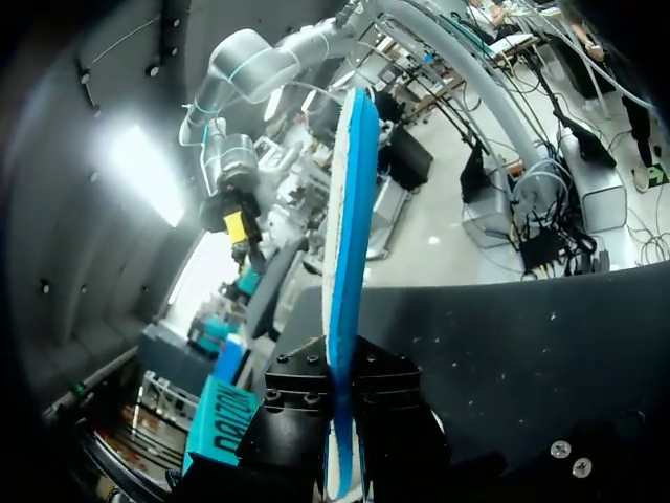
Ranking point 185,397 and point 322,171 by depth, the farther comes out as point 185,397.
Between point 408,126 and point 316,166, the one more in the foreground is point 316,166.
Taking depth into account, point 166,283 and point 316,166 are 15.7 feet apart.
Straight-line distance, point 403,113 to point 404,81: 2.0 feet.
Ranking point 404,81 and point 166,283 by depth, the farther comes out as point 166,283.
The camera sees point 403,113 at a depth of 10.1 feet.
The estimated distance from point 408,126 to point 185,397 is 20.7 feet.
